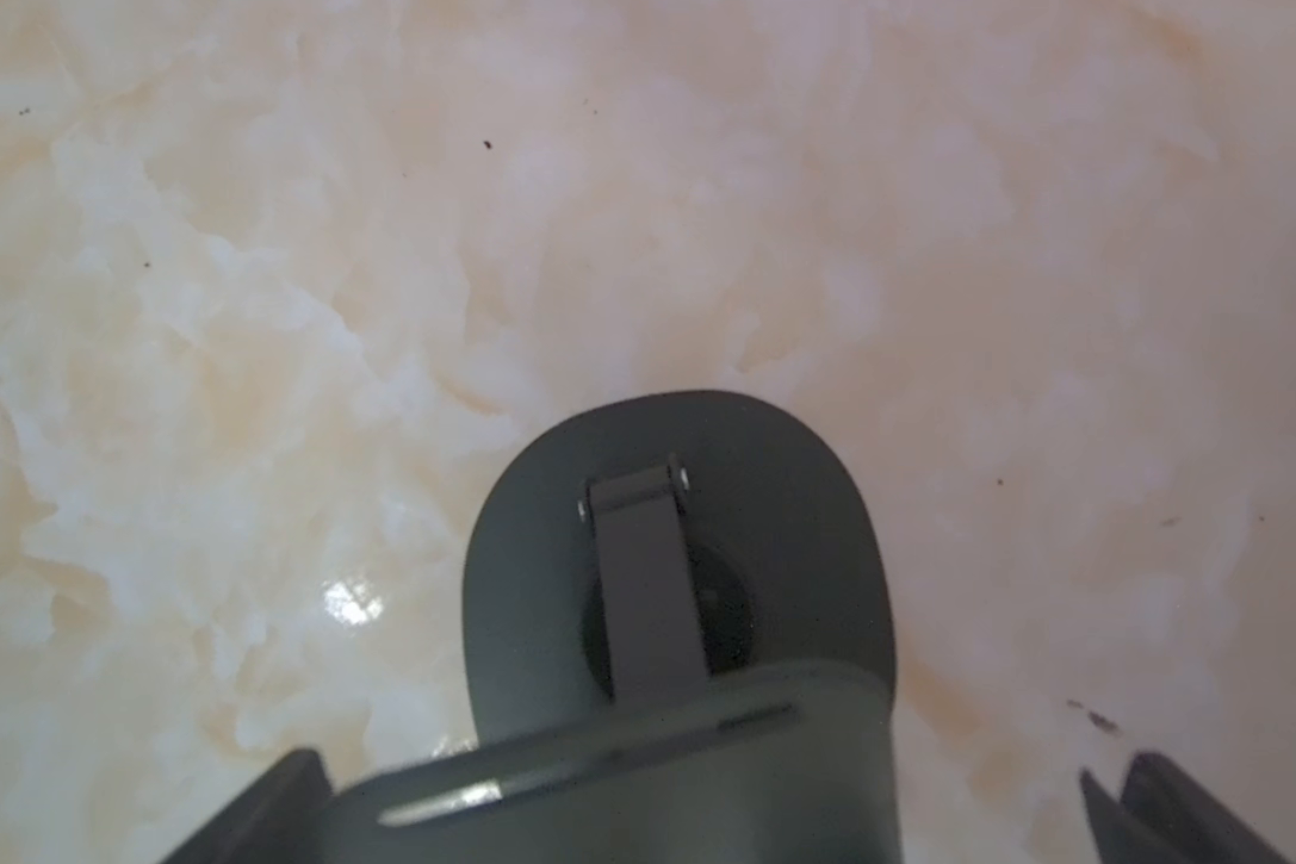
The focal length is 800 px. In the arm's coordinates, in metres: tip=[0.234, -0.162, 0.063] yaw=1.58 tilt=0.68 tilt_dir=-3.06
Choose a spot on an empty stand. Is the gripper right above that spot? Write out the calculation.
Empty stand: pixel (788, 571)
Where the gripper would land: (706, 804)
Gap right in the picture ≈ 0.013 m
Gap up in the picture ≈ 0.022 m
Picture right, in the arm's axes = (cos(yaw), sin(yaw)) = (cos(1.58), sin(1.58)) = (-0.009, 1.000)
Picture up, in the arm's axes = (-sin(yaw), cos(yaw)) = (-1.000, -0.009)
Move = gap right * picture right + gap up * picture up = 0.013 * (-0.009, 1.000) + 0.022 * (-1.000, -0.009) = (-0.022, 0.013) m
Target = tip + move = (0.234, -0.162) + (-0.022, 0.013) = (0.212, -0.149) m
Distance to move = sqrt((-0.022)^2 + 0.013^2) = 0.026 m
Lined up (within 0.02 m)? 0.026 >= 0.02, so no
